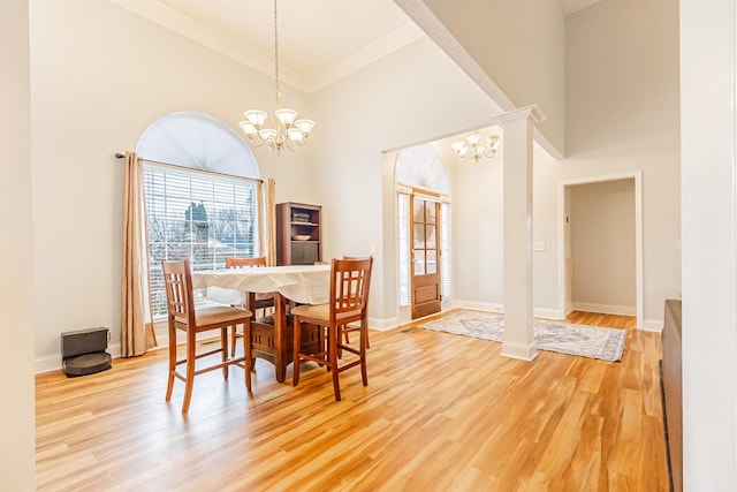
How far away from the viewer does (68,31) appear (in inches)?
125

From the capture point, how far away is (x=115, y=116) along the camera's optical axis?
3.43m

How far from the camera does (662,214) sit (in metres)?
4.13

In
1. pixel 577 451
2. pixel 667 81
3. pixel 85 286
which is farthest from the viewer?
pixel 667 81

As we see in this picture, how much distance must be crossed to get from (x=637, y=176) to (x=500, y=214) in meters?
1.87

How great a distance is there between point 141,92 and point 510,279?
14.6 ft

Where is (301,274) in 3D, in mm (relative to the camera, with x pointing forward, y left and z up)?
(2588, 533, -228)

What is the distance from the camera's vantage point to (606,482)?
1.55m

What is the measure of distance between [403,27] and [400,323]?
3985 mm

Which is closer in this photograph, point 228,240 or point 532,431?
point 532,431

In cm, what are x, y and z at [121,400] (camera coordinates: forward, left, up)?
(241, 182, -114)

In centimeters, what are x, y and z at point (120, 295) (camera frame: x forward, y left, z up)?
(342, 260, -52)

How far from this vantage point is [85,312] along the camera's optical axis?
10.6 ft

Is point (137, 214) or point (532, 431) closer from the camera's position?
point (532, 431)

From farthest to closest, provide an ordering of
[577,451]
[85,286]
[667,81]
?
[667,81], [85,286], [577,451]

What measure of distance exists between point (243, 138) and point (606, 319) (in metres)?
5.89

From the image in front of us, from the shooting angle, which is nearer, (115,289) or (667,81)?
(115,289)

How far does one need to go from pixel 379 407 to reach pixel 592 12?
595cm

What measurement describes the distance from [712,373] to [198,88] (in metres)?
4.96

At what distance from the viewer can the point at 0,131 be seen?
90 cm

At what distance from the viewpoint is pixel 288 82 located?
5.13 m

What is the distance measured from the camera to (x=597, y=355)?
329cm

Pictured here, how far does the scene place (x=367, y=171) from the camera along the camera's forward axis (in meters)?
4.70
